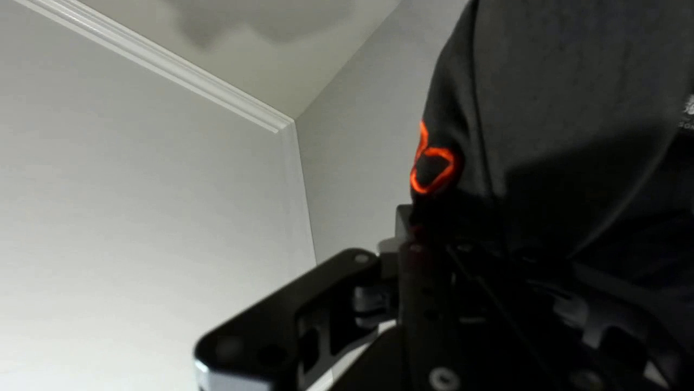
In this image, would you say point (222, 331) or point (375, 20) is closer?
point (222, 331)

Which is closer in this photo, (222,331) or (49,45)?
(222,331)

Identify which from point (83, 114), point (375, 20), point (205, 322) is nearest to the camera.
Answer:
point (205, 322)

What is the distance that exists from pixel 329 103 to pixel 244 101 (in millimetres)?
294

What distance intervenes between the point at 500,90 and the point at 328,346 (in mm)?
108

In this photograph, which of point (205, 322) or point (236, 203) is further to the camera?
point (236, 203)

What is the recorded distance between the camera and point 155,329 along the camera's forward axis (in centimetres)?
77.8

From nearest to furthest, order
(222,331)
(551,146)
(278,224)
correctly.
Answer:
(222,331)
(551,146)
(278,224)

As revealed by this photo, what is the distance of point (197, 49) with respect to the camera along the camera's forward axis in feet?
4.052

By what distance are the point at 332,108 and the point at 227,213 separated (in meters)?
0.509

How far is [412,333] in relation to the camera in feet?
0.268

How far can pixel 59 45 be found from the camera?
40.66 inches

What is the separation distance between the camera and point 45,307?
687 millimetres

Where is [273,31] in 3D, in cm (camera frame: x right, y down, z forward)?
(-23.7, -51.2, 123.7)

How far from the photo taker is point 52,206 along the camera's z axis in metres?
0.788

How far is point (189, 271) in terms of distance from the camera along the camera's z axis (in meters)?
0.894

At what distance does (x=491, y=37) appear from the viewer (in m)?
0.147

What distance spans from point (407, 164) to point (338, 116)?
1.304ft

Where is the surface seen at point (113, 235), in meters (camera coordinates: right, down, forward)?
(-0.495, 0.083, 0.831)

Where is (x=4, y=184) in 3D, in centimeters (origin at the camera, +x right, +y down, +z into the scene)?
(-65.8, -2.1, 75.7)

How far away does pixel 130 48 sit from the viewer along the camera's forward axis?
1.157 metres

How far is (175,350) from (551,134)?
824 millimetres

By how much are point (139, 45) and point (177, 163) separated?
0.413 meters
